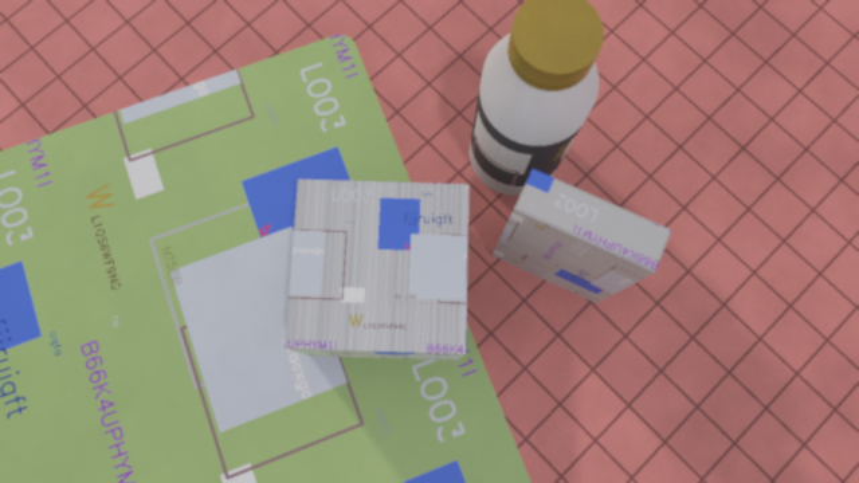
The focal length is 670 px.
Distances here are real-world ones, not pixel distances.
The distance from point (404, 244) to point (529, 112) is 7 centimetres.
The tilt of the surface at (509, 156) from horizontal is 90°.
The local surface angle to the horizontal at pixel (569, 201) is 0°.
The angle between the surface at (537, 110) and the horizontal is 68°.
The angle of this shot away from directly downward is 13°.
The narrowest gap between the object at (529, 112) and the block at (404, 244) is 2 centimetres.
